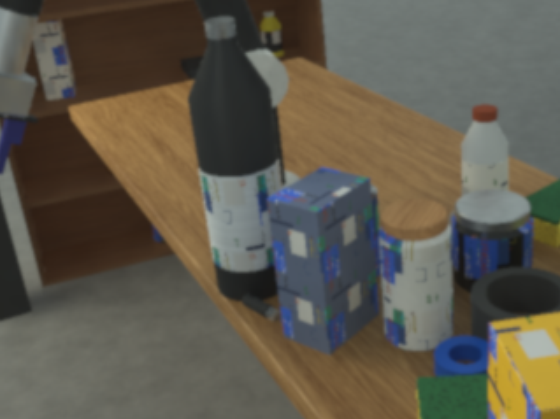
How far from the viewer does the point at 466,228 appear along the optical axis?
86.0cm

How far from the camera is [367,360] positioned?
2.642ft

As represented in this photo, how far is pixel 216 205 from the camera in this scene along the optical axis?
2.903ft

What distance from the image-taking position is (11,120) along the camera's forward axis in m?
1.03

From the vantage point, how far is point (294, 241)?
786 mm

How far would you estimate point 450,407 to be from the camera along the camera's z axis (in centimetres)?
67.5

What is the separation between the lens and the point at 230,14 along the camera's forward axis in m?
1.00

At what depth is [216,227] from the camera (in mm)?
899
